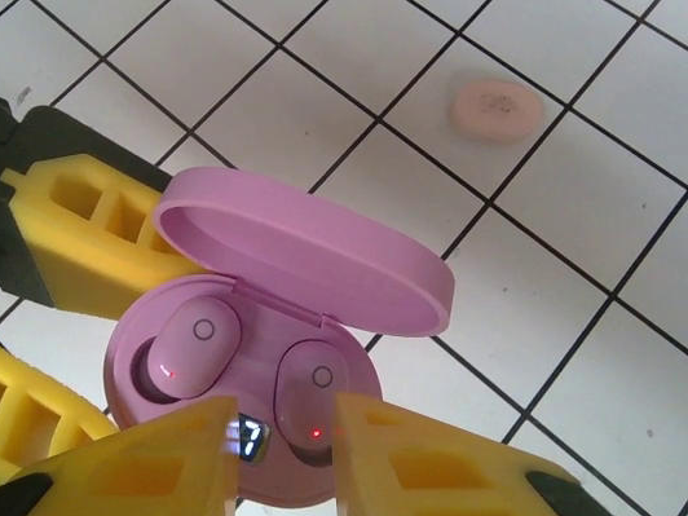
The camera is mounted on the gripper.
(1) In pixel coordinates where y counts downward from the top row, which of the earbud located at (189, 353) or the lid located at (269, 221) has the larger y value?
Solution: The earbud.
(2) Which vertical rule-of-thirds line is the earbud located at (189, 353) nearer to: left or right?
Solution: Left.
